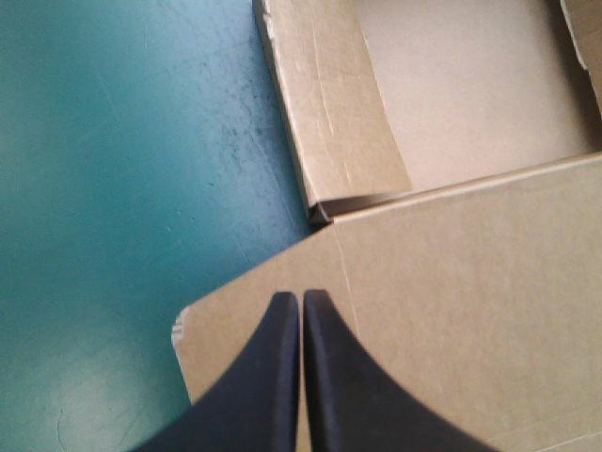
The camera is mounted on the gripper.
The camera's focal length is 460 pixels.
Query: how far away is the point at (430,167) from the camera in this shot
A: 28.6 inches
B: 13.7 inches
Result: B
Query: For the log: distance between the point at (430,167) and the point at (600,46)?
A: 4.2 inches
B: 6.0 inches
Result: B
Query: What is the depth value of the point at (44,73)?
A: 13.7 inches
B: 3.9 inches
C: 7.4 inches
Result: A
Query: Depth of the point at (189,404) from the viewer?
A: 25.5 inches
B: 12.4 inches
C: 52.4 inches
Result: B
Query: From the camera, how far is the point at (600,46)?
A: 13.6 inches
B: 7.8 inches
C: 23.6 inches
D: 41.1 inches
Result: A
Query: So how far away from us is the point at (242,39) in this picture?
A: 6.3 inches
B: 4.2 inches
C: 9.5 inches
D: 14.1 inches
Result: D
